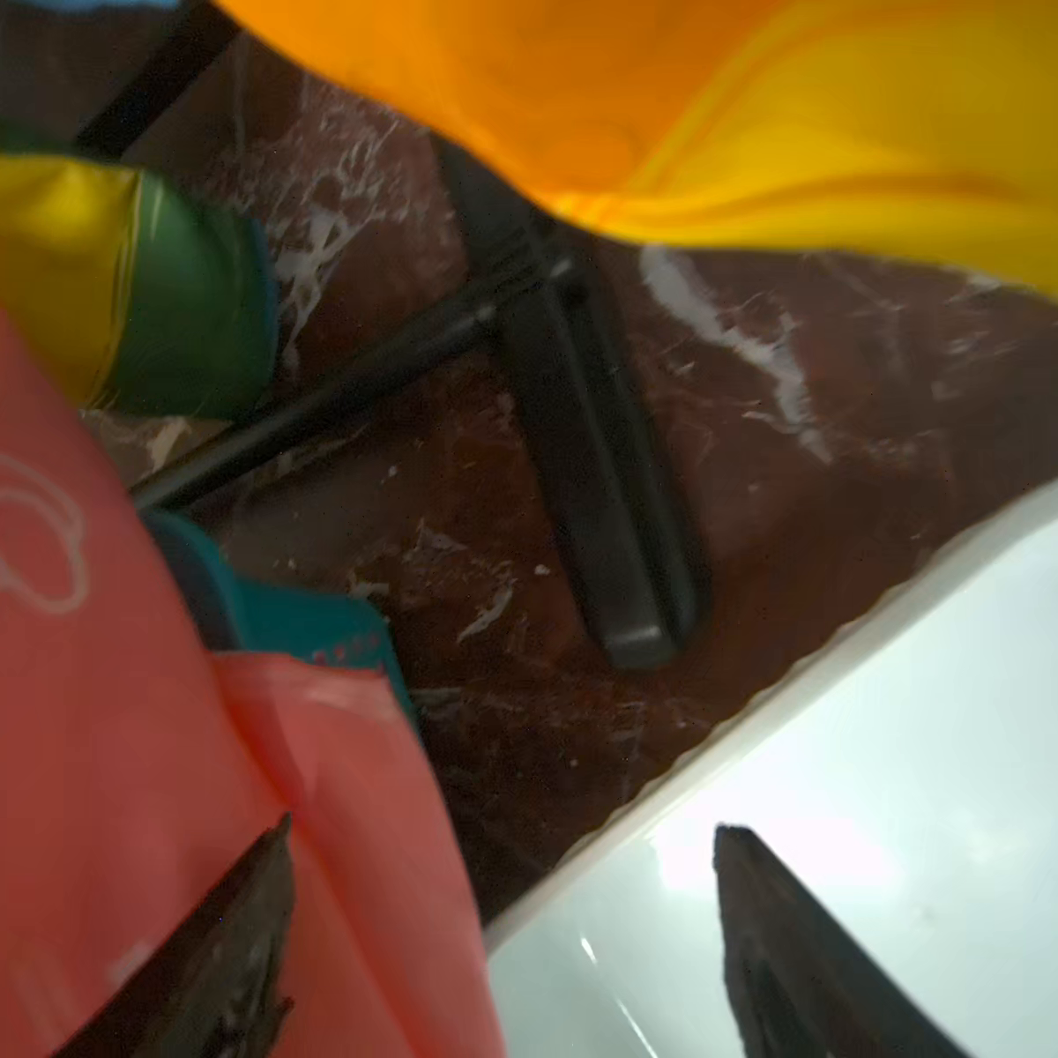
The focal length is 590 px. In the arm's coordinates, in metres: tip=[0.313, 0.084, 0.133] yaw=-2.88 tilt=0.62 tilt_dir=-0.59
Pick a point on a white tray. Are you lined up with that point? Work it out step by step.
White tray: at (1044, 733)
Going straight down, the gripper lands at: (654, 674)
Offset right in the picture ≈ 0.105 m
Offset up in the picture ≈ -0.002 m
Picture right, in the arm's axes = (cos(yaw), sin(yaw)) = (cos(-2.88), sin(-2.88)) = (-0.966, -0.259)
Picture up, in the arm's axes = (-sin(yaw), cos(yaw)) = (0.259, -0.966)
Move = offset right · picture right + offset up · picture up = 0.105 · (-0.966, -0.259) + (-0.002) · (0.259, -0.966) = (-0.102, -0.025) m
New position = tip + move = (0.313, 0.084) + (-0.102, -0.025) = (0.211, 0.059) m
Distance to move = √((-0.102)² + (-0.025)²) = 0.105 m
Lined up (within 0.02 m)? 0.105 ≥ 0.02, so no
